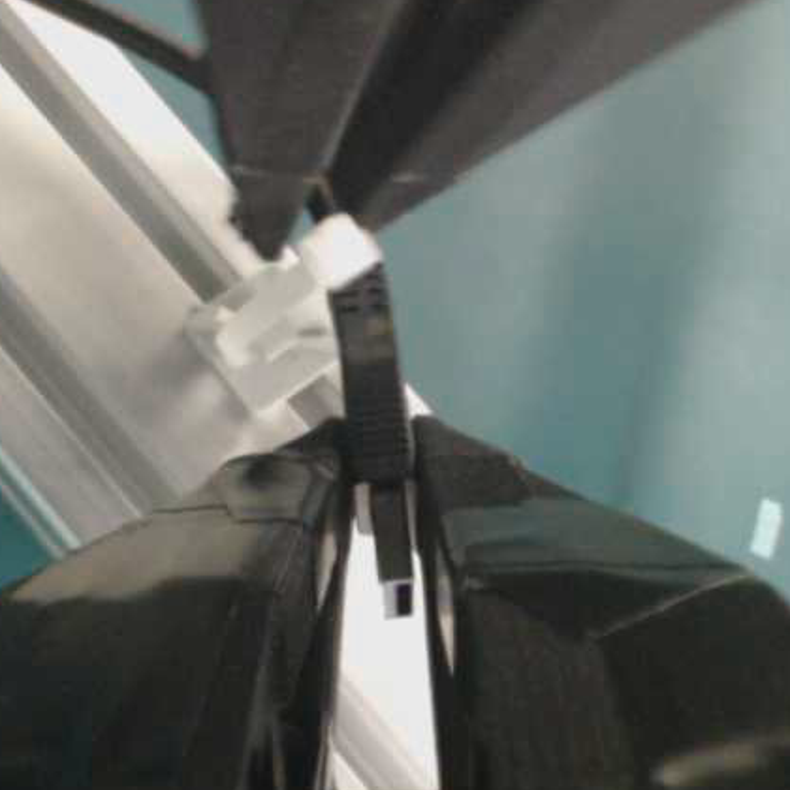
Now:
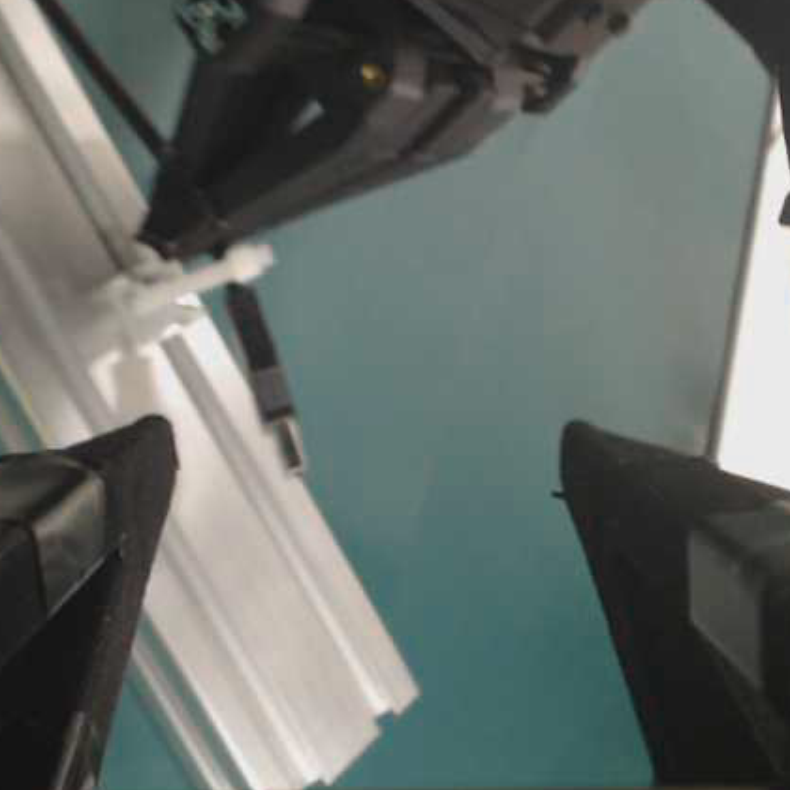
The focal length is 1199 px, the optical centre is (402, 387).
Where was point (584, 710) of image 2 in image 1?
out of view
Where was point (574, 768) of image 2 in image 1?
out of view
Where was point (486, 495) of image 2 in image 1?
out of view
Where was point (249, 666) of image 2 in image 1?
out of view
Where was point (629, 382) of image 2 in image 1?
out of view
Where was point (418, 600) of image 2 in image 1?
out of view
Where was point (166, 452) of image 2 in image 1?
on the gripper
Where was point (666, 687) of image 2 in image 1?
on the gripper
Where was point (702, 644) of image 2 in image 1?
on the gripper
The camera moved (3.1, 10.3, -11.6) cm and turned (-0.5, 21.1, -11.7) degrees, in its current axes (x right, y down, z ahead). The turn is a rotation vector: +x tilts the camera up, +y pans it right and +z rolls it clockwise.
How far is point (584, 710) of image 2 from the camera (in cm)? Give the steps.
Same point in image 1: out of view, so can't triangulate
Depth by eye ≈ 40.4 cm
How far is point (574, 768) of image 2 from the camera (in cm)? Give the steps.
Same point in image 1: out of view, so can't triangulate
Depth by eye ≈ 39.5 cm
